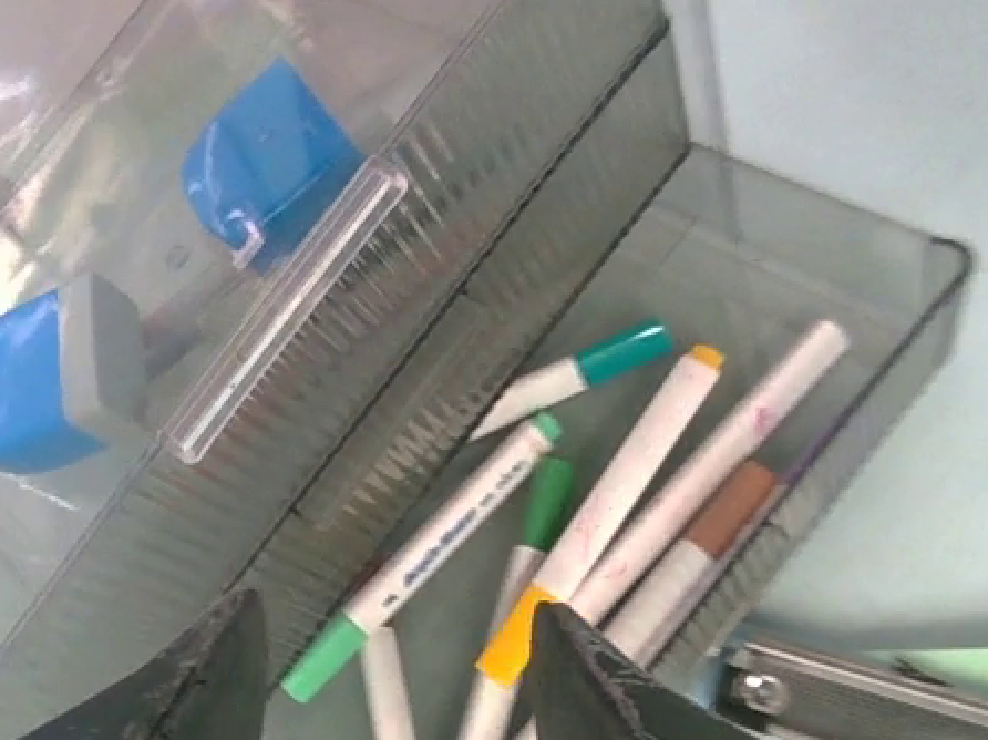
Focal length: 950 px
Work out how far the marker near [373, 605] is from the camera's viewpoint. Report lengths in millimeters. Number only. 298
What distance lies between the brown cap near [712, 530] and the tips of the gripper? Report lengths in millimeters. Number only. 160
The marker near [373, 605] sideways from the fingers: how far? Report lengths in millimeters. left: 7
